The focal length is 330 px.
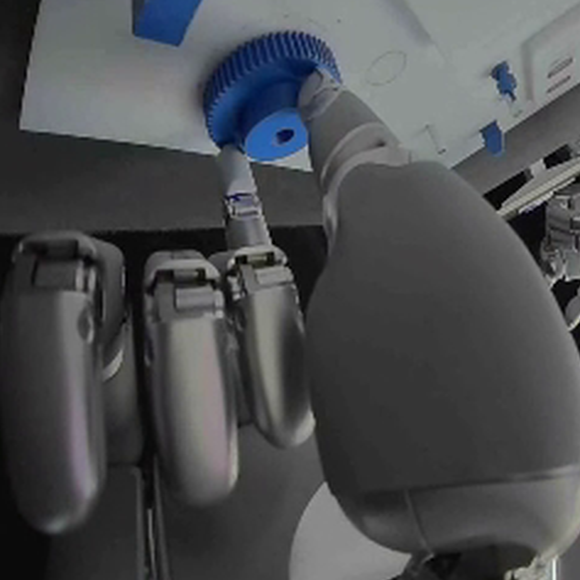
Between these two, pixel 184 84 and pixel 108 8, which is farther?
pixel 184 84

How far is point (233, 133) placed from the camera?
13.0 centimetres

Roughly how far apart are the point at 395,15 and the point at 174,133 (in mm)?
104

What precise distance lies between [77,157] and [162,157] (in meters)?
0.05

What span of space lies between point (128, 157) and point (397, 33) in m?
0.14

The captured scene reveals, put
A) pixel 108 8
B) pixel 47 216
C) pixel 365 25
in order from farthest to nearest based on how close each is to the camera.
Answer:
1. pixel 47 216
2. pixel 365 25
3. pixel 108 8

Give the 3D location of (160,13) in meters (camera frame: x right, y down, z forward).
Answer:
(-0.029, -0.045, 0.056)

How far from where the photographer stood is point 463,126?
238 mm

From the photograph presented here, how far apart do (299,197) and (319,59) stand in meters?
0.18

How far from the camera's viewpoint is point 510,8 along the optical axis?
106 mm

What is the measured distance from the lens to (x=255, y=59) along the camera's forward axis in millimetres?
103

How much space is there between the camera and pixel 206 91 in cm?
11.7

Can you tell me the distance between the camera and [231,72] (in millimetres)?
106

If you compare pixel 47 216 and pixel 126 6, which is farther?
pixel 47 216

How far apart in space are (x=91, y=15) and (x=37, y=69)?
27 millimetres

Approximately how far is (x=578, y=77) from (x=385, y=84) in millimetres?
242

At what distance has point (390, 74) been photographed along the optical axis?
14.6cm

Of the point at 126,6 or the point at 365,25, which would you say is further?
the point at 365,25

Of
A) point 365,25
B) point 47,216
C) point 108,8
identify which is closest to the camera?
point 108,8

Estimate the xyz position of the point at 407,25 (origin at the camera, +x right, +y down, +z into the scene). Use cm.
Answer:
(5.0, -9.0, 11.6)

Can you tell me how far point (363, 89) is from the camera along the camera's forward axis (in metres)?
0.15

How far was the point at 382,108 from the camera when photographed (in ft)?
0.58

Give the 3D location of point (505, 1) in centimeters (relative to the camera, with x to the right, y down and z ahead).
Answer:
(9.4, -9.8, 10.0)
